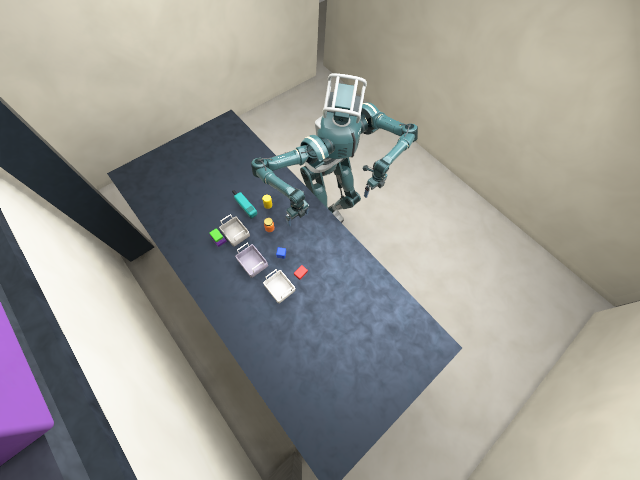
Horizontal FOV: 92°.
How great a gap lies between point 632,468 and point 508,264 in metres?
1.71

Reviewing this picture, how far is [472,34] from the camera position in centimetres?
232.3

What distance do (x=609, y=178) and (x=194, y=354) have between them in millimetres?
3253

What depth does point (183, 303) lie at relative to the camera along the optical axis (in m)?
2.53

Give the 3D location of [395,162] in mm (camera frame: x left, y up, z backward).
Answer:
(-791, 812, -3262)

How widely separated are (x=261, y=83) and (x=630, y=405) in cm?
377.2

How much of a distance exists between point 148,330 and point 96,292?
1.550ft

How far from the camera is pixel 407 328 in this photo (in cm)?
169.2

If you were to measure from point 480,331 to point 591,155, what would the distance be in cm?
150.9

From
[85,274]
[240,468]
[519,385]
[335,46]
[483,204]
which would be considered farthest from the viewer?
[335,46]

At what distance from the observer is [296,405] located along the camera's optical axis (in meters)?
1.51

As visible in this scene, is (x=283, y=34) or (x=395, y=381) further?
(x=283, y=34)

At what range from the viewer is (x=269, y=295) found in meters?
1.73

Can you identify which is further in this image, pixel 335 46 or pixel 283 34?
pixel 335 46

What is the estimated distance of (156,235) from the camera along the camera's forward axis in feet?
6.07

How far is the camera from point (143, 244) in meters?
2.60

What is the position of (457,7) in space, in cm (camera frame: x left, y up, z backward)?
(-101.4, 171.4, -229.6)

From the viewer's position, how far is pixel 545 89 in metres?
2.16

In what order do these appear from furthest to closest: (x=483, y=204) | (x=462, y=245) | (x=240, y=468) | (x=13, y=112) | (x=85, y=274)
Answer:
(x=483, y=204) → (x=462, y=245) → (x=240, y=468) → (x=85, y=274) → (x=13, y=112)

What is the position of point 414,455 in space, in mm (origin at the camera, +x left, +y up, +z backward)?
(-656, -1497, -2163)

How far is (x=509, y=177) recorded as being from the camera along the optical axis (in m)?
2.77

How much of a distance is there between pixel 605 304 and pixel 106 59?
4.44 metres
